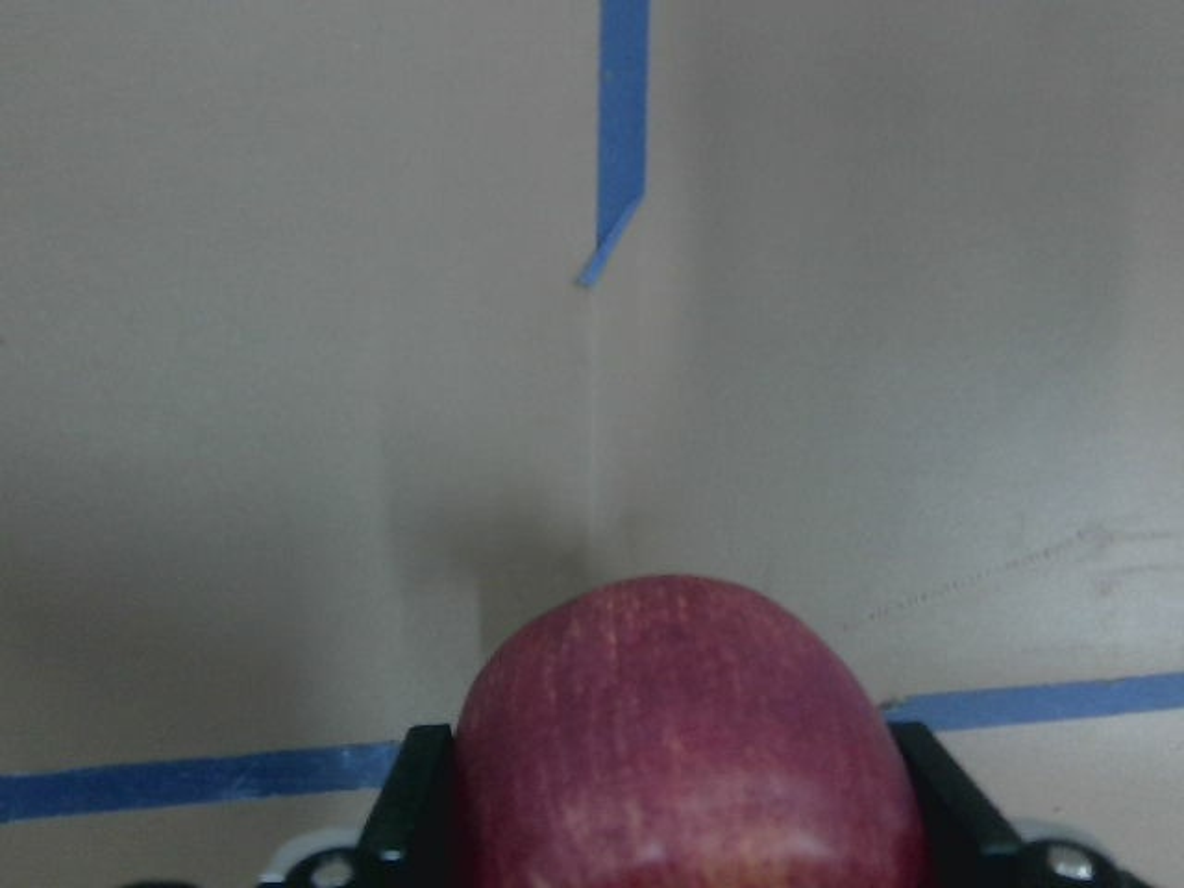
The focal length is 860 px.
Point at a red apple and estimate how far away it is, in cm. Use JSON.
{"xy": [663, 735], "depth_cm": 11.8}
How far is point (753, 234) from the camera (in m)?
0.18
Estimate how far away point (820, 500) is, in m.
0.19
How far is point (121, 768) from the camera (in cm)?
17.0
